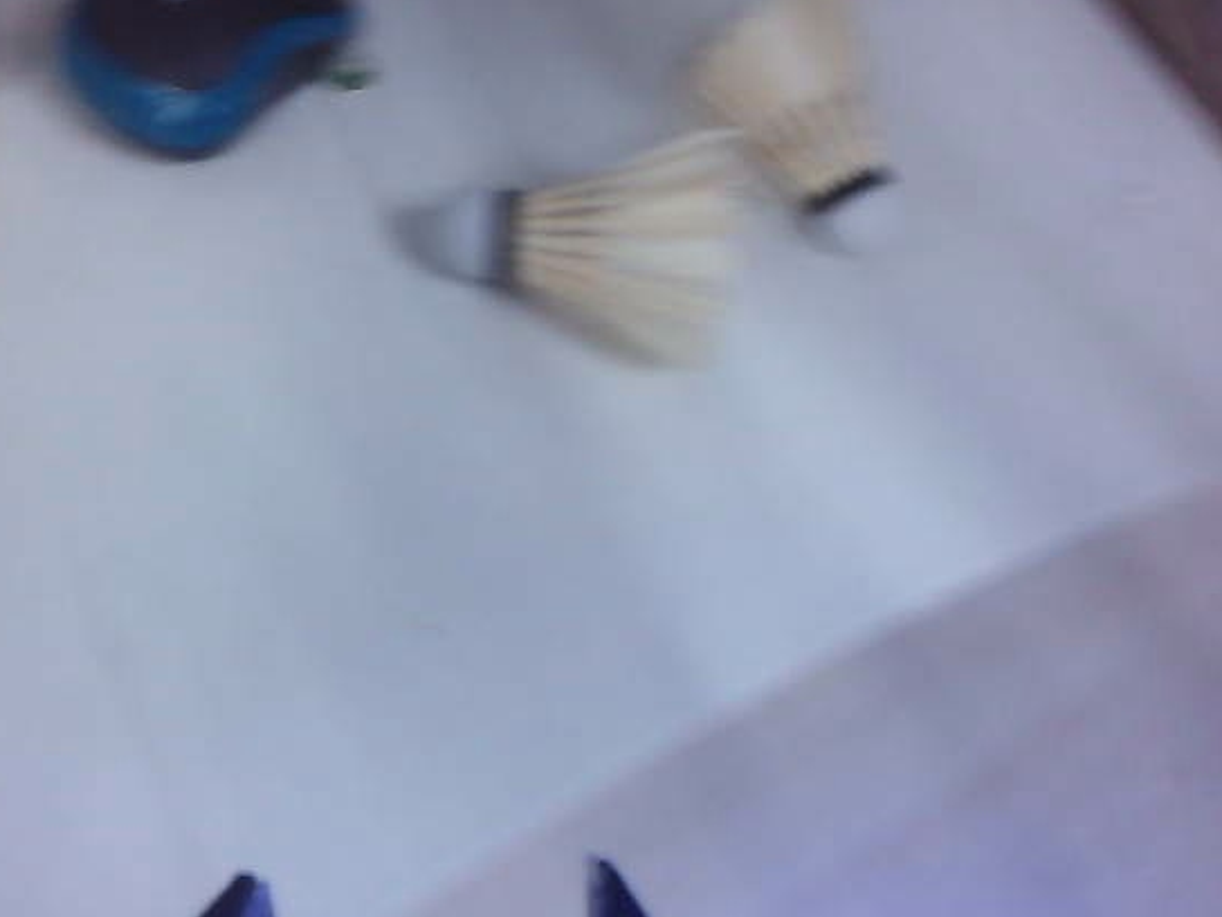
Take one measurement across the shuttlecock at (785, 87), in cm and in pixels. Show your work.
Real size ≈ 7.9 cm
Edge pixels: (766, 3), (818, 231)
Size in the image = √((818 − 766)² + (231 − 3)²) = 234 px
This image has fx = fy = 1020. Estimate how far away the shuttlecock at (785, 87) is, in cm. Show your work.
Distance = focal length × real size / size in the image = 1020 × 7.9 / 234 = 34.4 cm
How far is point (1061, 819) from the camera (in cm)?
36.2
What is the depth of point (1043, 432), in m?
0.36
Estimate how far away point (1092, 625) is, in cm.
40.4
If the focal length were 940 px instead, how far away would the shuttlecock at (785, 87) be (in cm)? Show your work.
Distance = focal length × real size / size in the image = 940 × 7.9 / 234 = 31.7 cm
